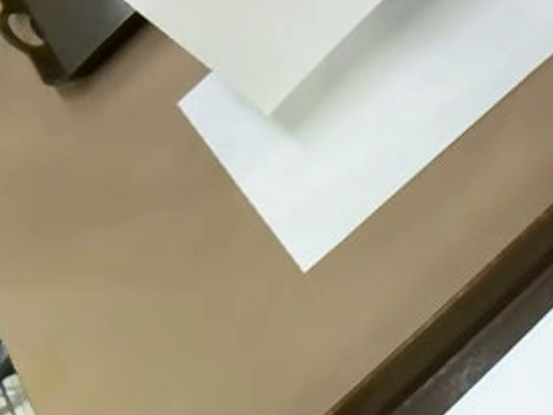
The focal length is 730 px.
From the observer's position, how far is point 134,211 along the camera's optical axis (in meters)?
0.596

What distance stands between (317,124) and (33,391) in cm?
31.8

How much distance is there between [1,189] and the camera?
696 millimetres

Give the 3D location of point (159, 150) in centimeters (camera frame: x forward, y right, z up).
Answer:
(61.0, -9.9, 4.8)

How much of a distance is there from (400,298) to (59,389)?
0.948 feet

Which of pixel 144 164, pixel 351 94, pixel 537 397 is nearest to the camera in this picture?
pixel 537 397

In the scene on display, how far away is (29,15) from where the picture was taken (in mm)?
788

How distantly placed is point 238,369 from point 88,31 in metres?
0.404

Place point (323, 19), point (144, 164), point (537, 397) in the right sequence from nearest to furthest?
point (537, 397) → point (323, 19) → point (144, 164)

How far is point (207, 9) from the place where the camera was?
43.3cm

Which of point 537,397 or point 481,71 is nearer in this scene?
point 537,397

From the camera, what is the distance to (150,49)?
0.667 m

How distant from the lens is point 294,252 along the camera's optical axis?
510mm

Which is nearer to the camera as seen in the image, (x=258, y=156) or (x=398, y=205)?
(x=398, y=205)

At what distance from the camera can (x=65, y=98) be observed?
700 millimetres

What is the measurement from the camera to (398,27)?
548 millimetres

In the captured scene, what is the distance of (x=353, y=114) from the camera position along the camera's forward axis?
533mm

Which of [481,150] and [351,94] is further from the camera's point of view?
[351,94]

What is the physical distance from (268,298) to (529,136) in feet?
0.687

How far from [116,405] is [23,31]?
1.476 feet

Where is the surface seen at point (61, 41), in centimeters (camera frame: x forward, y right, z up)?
(73.6, -22.7, 17.4)

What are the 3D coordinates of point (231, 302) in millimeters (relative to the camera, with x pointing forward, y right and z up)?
(518, -32, -67)

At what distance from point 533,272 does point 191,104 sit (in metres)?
0.324
